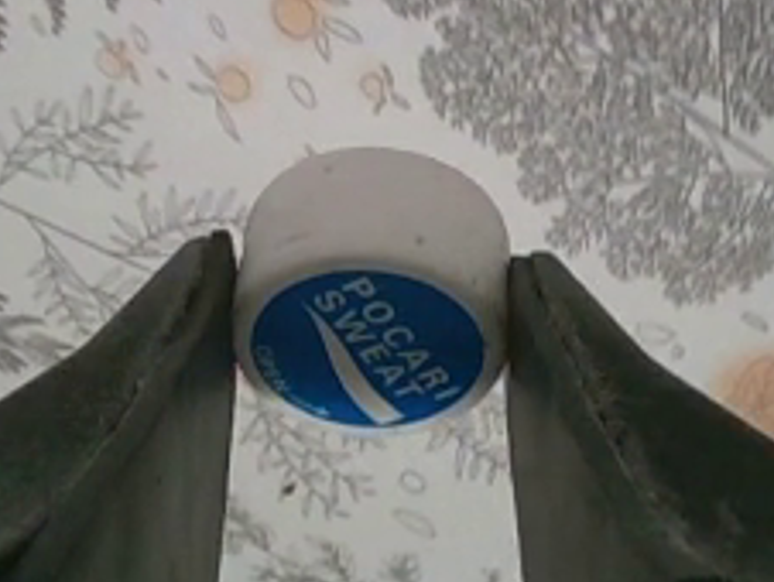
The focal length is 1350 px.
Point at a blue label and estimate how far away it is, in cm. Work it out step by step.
Position in the image: (361, 344)
Opposite edges: (251, 349), (484, 349)
Span in the image = 484 − 251 = 233 px
True span ≈ 2.4 cm
Distance from the camera = focal length × true span ÷ span in the image = 1350 × 2.4 ÷ 233 = 13.9 cm
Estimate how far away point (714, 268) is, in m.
0.291
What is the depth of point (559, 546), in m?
0.103
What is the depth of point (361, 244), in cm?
13.4
